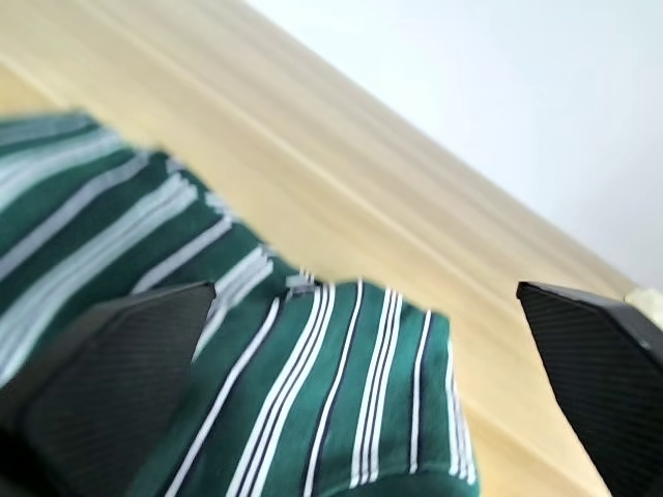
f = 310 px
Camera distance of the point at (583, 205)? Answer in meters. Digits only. 0.562
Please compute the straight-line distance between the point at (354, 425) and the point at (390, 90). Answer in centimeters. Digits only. 55.2
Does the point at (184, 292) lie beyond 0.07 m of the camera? Yes.
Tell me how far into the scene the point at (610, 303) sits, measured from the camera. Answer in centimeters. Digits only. 6.7
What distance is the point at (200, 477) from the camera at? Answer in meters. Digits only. 0.124
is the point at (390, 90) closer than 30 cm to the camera No.
